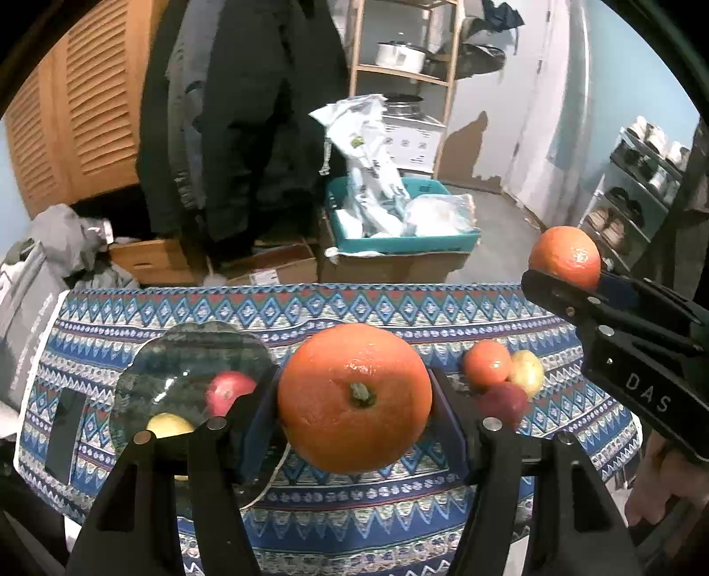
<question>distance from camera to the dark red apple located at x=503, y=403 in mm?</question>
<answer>262 mm</answer>
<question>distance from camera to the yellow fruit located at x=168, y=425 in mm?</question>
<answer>214 mm</answer>
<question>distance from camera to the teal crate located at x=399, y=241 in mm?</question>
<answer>561 mm</answer>
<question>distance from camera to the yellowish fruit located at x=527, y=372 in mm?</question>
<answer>301 mm</answer>
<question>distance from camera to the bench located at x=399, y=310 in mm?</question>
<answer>399 mm</answer>
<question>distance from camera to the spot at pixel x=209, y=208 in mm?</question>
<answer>504 mm</answer>
